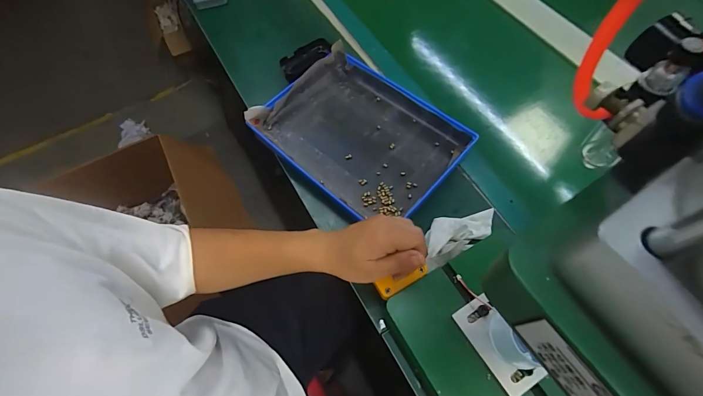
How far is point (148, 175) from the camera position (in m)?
1.13

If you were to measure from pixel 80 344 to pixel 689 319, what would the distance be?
0.30 metres

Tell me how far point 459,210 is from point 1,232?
0.50 meters

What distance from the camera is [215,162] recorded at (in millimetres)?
1205

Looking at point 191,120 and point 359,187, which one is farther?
point 191,120

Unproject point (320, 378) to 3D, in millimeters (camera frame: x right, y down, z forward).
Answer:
(-73, 423, 787)

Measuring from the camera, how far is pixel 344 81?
0.64 meters

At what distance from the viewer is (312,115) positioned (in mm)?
615

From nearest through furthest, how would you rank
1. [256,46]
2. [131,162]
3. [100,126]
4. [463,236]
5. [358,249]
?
[358,249] → [463,236] → [256,46] → [131,162] → [100,126]

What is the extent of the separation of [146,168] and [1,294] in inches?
41.23

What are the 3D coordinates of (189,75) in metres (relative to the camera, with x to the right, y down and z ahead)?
(-0.840, -0.634, 1.732)

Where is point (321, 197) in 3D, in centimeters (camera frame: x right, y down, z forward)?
(-4.7, -0.1, 51.7)

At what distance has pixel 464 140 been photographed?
55.7cm

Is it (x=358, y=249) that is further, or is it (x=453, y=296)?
(x=453, y=296)

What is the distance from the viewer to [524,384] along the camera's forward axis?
0.35 metres

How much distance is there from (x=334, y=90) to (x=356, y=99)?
50mm

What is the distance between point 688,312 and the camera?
92mm

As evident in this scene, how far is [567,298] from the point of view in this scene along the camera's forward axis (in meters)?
0.13

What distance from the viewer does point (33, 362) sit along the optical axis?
187mm

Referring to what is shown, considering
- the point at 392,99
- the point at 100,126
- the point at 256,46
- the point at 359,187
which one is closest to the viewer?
the point at 359,187

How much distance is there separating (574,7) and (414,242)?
110.3 centimetres

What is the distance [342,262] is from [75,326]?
225mm

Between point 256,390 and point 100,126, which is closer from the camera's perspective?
point 256,390
